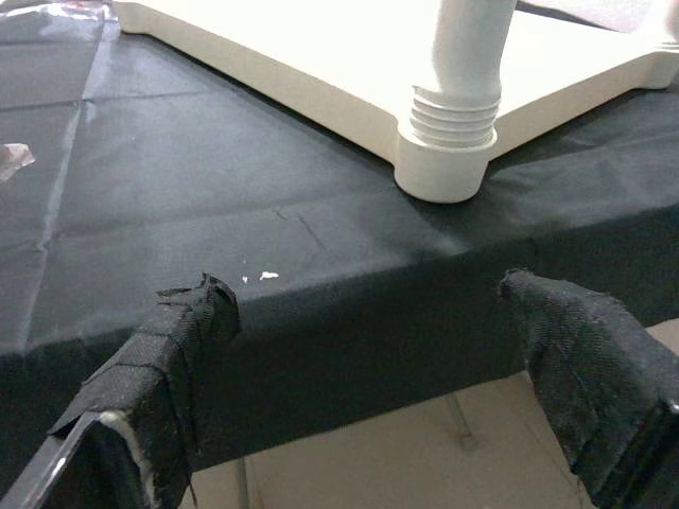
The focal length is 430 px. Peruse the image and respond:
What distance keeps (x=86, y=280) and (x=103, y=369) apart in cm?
14.8

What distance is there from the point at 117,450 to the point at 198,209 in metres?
0.194

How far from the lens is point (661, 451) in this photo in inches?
2.45

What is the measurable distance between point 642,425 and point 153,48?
557 mm

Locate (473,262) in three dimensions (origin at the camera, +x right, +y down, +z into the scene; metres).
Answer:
(0.064, 0.003, 0.210)

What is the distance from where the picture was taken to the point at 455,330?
22.4 cm

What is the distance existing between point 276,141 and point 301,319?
0.162 metres

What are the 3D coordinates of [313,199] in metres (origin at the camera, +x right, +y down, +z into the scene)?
(-0.016, -0.032, 0.247)

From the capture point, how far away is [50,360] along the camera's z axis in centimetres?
16.5

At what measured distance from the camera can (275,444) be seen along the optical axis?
0.737 ft

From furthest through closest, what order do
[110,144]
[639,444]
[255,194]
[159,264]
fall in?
1. [110,144]
2. [255,194]
3. [159,264]
4. [639,444]

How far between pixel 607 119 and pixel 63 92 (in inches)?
17.95

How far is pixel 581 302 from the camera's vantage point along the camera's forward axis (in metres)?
0.079

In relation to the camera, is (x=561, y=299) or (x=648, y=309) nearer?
(x=561, y=299)

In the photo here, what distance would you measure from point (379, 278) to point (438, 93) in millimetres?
95

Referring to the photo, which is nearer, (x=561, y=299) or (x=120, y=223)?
(x=561, y=299)

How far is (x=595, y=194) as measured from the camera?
25.3 cm

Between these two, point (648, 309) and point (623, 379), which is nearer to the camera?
point (623, 379)

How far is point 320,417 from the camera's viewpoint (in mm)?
224

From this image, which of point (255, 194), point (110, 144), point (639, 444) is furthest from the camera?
point (110, 144)

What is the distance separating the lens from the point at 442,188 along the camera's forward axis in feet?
0.780

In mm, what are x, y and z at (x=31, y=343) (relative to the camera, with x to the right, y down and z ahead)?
(-120, 34, 167)

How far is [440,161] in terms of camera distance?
229mm
